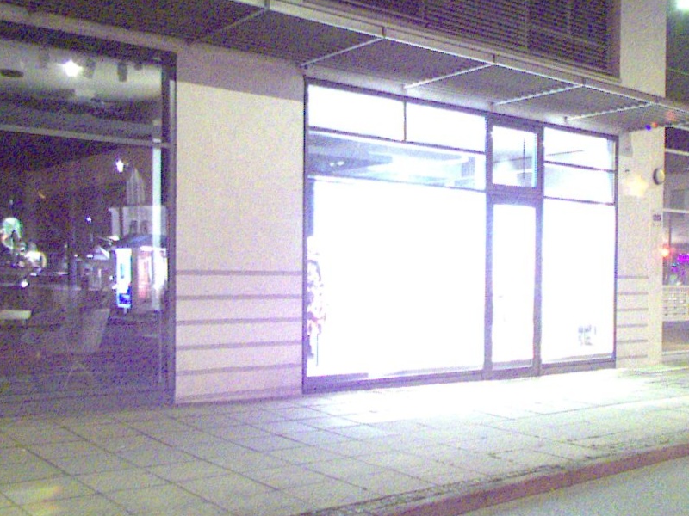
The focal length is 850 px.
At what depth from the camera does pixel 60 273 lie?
13512 millimetres

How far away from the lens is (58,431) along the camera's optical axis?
23.0 feet

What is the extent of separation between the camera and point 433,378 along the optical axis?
10891 mm

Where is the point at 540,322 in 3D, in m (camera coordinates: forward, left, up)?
(12.22, -2.81, -0.90)

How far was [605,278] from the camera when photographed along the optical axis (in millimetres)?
13599

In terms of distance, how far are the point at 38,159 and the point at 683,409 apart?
1008 centimetres

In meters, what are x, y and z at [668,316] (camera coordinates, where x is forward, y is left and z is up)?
(14.52, -5.53, -0.96)

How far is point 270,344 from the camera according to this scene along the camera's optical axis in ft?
30.8

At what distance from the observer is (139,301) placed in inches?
454

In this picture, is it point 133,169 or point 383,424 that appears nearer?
point 383,424

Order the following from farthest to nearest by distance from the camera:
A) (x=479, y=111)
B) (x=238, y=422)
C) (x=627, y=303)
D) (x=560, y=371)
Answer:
(x=627, y=303) → (x=560, y=371) → (x=479, y=111) → (x=238, y=422)

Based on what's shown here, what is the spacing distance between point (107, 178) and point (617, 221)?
781cm

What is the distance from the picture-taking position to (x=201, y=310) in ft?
29.1

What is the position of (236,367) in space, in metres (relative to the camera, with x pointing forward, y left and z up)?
(9.10, 1.15, -1.13)

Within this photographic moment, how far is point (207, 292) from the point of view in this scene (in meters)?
8.92

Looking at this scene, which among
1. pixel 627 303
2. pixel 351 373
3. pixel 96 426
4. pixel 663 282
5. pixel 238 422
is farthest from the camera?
pixel 663 282

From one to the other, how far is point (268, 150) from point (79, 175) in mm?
5076

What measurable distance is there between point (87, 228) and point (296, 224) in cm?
466

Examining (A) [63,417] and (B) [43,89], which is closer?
(A) [63,417]

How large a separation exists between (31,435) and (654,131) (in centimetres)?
1099

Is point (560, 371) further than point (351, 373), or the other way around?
point (560, 371)

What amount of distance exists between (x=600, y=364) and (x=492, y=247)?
300 centimetres

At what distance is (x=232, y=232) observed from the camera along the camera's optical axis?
30.0ft
